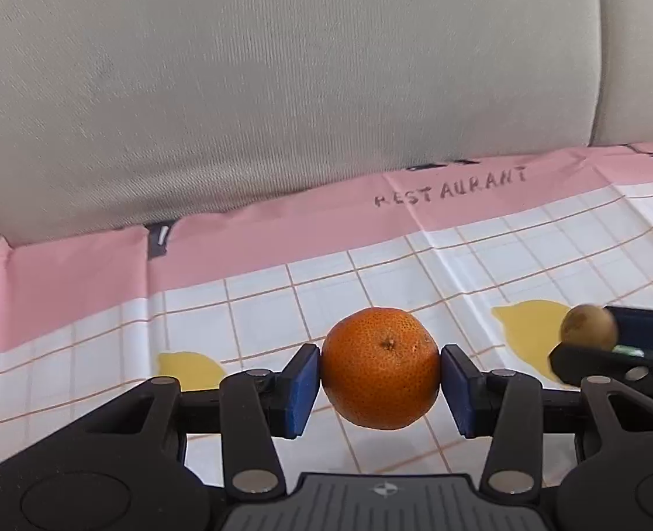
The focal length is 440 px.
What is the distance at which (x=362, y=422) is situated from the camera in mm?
138

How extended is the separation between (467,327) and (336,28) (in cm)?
28.4

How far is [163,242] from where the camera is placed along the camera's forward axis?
0.354m

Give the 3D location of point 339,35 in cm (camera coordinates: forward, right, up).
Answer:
(36.3, 0.7, 21.1)

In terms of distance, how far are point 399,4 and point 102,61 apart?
28.2cm

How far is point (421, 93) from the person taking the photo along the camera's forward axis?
406mm

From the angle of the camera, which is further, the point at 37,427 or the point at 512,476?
the point at 37,427

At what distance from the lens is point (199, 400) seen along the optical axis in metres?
0.096

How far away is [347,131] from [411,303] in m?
0.191

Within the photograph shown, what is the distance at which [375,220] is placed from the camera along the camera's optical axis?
1.191 feet

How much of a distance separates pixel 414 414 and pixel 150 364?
209 mm

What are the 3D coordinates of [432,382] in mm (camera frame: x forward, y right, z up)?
(135, 33, -38)

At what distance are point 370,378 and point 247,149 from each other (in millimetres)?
311

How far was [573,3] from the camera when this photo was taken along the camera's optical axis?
0.390m

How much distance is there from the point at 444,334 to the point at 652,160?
1.329 feet

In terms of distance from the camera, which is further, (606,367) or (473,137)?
(473,137)

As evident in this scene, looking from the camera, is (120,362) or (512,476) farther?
(120,362)

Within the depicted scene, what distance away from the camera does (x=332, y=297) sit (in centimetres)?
31.4

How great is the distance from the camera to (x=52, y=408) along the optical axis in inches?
10.35

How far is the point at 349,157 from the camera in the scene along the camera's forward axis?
1.381 feet

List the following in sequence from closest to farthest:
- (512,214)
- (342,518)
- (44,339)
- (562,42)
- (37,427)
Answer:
(342,518) < (37,427) < (44,339) < (512,214) < (562,42)

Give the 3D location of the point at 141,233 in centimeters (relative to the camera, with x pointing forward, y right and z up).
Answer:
(36.7, -16.7, 2.8)

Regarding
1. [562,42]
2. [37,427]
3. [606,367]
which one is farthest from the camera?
[562,42]
